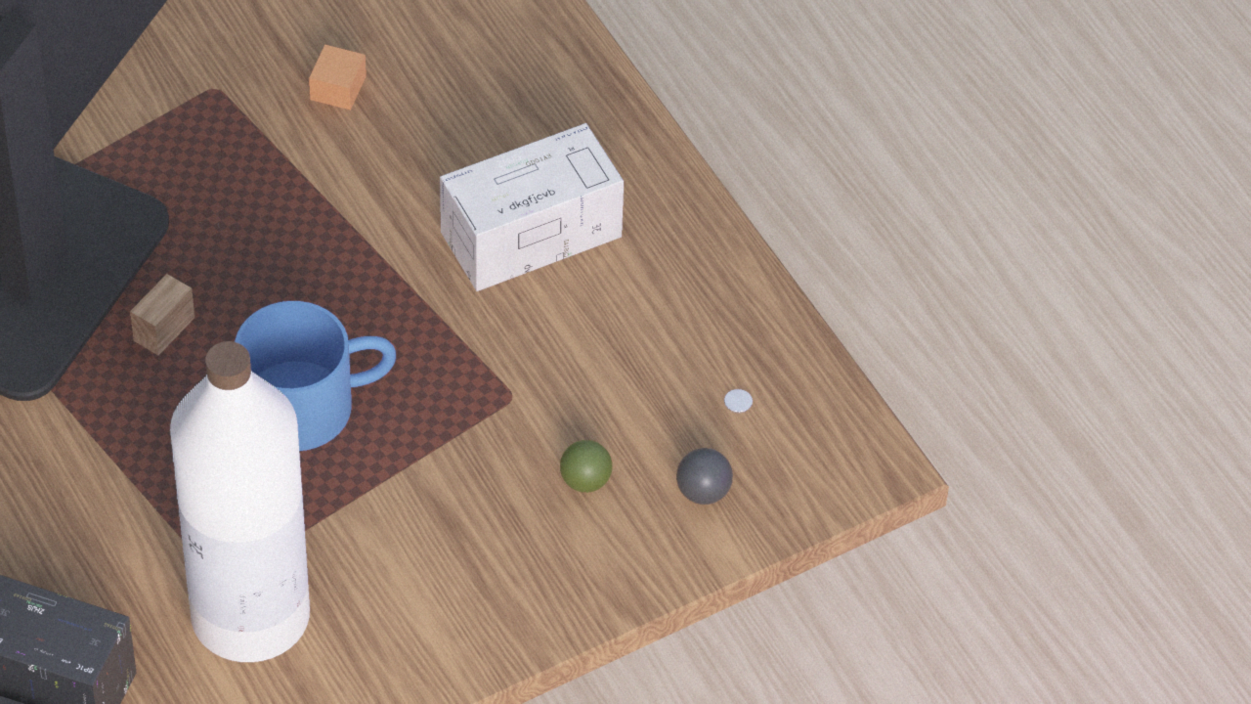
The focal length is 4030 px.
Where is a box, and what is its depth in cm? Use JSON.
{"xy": [531, 206], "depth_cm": 313.3}
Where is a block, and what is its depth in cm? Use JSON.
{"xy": [337, 77], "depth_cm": 326.6}
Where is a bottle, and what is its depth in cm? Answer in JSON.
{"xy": [240, 510], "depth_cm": 280.4}
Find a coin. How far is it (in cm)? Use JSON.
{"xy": [738, 401], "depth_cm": 311.0}
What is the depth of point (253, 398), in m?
2.756
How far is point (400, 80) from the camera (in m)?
3.302
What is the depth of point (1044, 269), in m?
4.280
